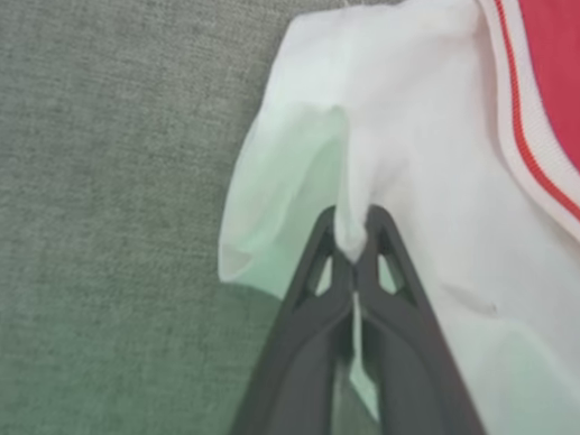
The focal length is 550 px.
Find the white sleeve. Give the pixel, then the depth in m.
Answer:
[434,111], 0.121 m

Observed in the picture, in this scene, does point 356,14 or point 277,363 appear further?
point 356,14

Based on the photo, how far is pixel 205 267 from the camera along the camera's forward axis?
126mm

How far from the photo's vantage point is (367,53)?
0.116 meters

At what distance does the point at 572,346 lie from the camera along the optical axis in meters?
0.115

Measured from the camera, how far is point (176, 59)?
0.126m

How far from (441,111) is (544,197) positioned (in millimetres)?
31

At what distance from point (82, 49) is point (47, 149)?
0.91 inches

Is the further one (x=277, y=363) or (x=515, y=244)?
(x=515, y=244)

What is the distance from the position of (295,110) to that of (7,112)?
0.061 m

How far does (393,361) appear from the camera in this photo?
0.231 feet

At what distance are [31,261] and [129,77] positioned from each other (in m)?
0.043

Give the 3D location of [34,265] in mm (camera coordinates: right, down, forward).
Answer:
(-52, 9, 122)

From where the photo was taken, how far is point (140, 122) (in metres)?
0.125

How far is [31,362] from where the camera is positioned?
122mm

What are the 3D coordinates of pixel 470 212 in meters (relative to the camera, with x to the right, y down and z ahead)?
(0.040, -0.001, 0.118)

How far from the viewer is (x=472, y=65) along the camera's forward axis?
0.412 feet

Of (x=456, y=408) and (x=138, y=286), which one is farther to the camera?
(x=138, y=286)
